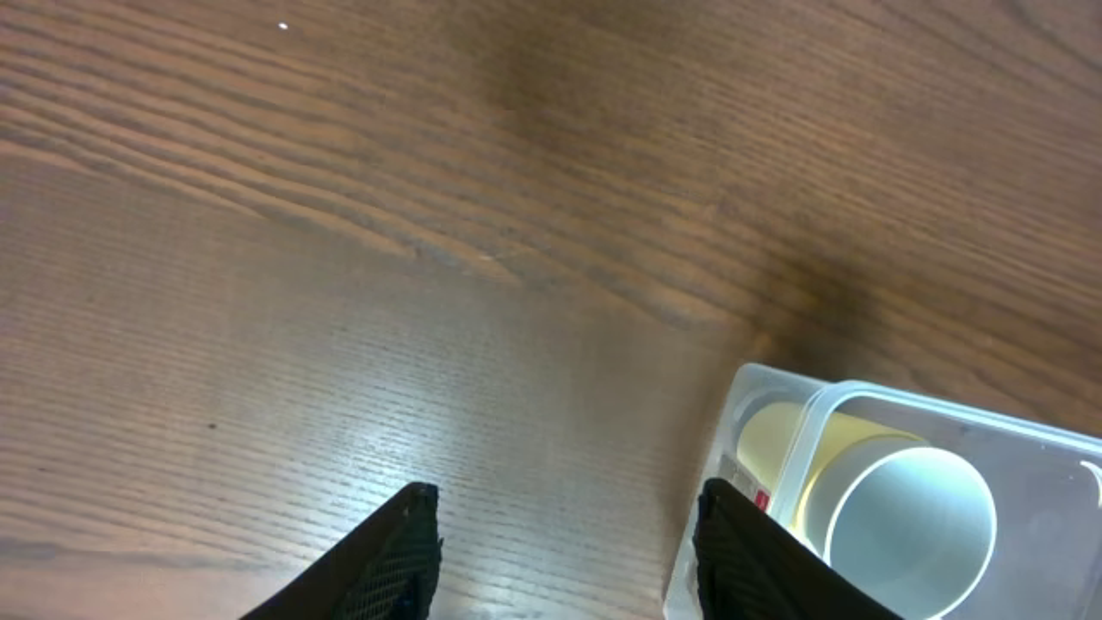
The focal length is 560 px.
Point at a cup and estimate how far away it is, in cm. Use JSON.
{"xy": [897, 505], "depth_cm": 25.6}
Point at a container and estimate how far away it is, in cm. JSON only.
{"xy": [1035, 462], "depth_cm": 35.7}
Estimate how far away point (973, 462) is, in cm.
35.1
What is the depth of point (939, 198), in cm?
32.8
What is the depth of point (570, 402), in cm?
31.3
